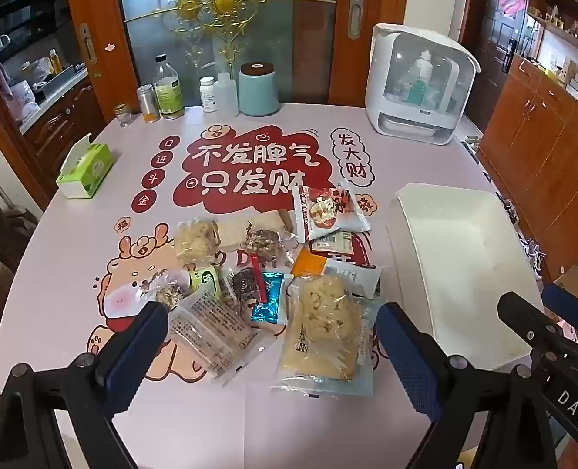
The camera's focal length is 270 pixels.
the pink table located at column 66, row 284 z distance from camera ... 13.5 inches
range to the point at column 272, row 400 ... 11.2 inches
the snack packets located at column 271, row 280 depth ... 14.3 inches
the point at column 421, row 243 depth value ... 16.8 inches
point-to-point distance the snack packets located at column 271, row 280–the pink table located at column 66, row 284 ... 14.4 inches
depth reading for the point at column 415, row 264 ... 12.8 inches
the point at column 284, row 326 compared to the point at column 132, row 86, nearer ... the point at column 284, row 326
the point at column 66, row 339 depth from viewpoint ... 11.4 inches
